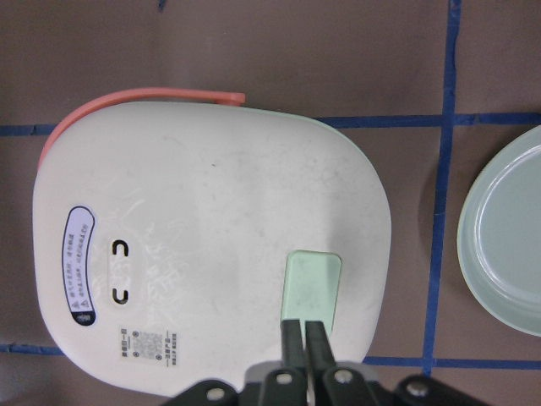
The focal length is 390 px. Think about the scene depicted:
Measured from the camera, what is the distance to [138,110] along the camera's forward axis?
18.8 cm

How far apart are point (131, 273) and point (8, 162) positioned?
28.3 cm

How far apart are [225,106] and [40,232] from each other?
0.364ft

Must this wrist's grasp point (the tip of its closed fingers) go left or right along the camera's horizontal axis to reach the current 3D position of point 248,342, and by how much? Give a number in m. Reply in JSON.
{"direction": "left", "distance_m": 0.024}

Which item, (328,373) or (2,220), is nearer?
(328,373)

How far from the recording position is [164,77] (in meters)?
0.350

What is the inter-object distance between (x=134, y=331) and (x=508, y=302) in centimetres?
32.4

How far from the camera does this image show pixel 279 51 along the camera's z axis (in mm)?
336

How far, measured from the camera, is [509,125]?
33.4cm

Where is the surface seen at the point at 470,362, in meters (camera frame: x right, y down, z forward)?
(0.194, 0.161, 0.387)

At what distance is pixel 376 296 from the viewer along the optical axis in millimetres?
193

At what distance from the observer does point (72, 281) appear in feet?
0.636

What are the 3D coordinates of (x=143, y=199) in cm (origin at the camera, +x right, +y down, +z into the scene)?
(-6.2, -0.1, 18.2)

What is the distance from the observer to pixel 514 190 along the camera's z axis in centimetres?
33.3

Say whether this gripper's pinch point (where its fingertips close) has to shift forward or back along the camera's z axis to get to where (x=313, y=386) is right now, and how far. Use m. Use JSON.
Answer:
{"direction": "back", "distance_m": 0.038}

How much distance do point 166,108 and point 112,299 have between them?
98mm

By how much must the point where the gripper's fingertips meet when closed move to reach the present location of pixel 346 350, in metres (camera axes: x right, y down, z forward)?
(0.025, 0.016, 0.038)

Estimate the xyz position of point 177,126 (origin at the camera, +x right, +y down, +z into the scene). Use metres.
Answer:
(-0.046, -0.034, 0.181)

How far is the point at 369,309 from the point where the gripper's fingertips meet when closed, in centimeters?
4.9

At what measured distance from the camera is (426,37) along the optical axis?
0.324m

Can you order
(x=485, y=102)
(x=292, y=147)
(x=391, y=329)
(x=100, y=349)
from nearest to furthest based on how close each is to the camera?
(x=292, y=147) < (x=100, y=349) < (x=485, y=102) < (x=391, y=329)

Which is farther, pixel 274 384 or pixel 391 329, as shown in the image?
pixel 391 329

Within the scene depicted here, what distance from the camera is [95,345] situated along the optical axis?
202mm

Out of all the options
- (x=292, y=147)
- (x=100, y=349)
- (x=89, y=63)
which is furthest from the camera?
(x=89, y=63)

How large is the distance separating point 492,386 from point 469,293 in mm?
107

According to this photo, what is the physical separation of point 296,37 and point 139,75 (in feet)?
0.474

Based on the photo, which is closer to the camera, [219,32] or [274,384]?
[274,384]
